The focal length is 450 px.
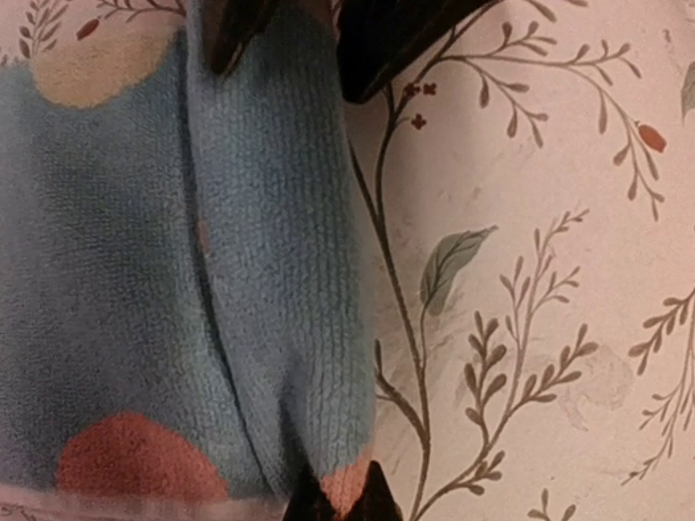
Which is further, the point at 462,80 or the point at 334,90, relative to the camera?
the point at 462,80

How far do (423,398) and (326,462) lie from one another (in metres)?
0.036

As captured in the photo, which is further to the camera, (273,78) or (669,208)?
(669,208)

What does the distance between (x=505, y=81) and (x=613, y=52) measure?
4.2cm

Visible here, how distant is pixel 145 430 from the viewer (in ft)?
0.325

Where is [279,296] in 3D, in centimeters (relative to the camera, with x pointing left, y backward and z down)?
(1.3, -8.4, 0.7)

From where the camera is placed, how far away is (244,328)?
88mm

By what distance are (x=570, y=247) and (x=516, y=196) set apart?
0.020 m

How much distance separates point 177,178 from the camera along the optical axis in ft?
0.339

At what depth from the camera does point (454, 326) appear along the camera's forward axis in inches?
4.25

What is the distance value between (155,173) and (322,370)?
6.4 cm

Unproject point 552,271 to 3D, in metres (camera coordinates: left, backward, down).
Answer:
(-0.053, -0.108, 0.003)

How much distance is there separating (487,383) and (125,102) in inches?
4.74

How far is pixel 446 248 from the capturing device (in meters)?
0.110

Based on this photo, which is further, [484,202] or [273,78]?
[484,202]

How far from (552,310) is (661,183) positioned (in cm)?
5.3

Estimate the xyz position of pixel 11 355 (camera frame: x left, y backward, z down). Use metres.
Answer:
(0.095, -0.102, 0.028)

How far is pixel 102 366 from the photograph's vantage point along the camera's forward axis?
0.329ft

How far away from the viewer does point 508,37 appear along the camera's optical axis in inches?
4.57

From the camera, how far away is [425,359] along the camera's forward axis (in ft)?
0.352

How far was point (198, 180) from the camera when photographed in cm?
9.5
